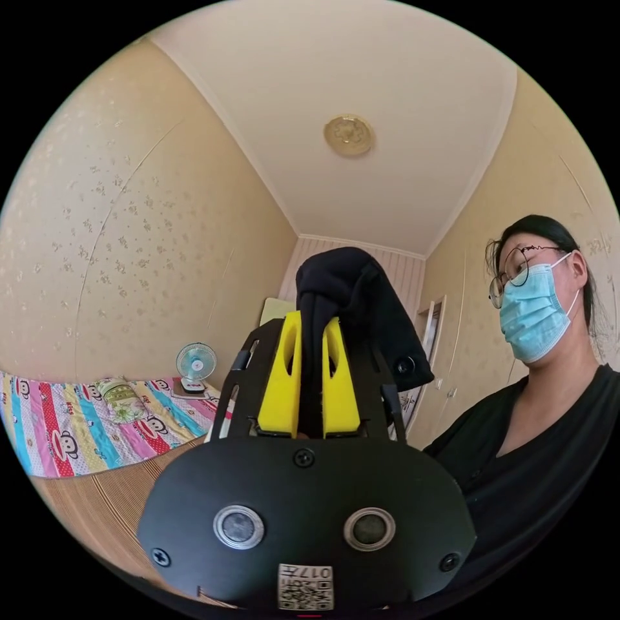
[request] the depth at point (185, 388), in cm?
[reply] 152.9cm.
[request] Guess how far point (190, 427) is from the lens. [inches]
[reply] About 42.5in.
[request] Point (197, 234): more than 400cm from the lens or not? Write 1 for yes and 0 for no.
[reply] 0
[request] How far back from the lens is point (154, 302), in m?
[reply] That's 1.354m.
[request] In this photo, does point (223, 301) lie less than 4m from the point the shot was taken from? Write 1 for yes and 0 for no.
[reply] 1
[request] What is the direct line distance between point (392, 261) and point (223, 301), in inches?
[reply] About 132.6in.
